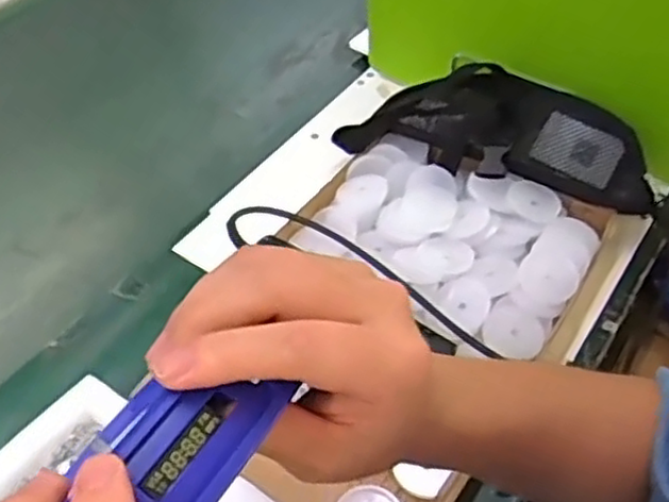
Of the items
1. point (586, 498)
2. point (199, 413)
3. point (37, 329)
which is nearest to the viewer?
point (199, 413)

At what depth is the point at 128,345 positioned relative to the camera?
0.67 meters

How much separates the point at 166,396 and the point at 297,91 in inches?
27.60

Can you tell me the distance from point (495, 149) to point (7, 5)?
736 millimetres

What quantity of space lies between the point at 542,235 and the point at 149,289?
1.213 ft

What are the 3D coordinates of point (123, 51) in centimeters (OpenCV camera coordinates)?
(-33.3, -31.6, 119.0)

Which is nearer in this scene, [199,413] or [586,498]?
[199,413]

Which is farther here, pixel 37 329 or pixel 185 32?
pixel 185 32

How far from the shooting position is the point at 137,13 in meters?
1.18

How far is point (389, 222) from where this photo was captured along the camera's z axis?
0.72 metres

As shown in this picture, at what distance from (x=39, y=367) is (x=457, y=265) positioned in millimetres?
375

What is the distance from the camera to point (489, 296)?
662 millimetres

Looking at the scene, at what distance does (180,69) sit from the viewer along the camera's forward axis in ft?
4.16

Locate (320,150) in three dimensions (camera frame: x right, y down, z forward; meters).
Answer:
(-0.015, -0.110, 0.822)

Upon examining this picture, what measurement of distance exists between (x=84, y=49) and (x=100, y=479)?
1.04m

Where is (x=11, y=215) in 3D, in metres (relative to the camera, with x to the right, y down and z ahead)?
(-0.333, -0.037, 0.775)

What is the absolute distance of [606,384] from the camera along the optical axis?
17.64 inches

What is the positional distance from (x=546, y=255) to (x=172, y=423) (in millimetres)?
495

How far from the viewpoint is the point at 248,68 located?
4.272ft

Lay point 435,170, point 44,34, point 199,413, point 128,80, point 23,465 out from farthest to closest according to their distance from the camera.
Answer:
point 128,80, point 44,34, point 435,170, point 23,465, point 199,413

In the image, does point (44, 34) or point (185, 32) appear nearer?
point (44, 34)

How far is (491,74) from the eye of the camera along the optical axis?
0.76 m

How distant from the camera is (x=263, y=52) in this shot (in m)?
1.31
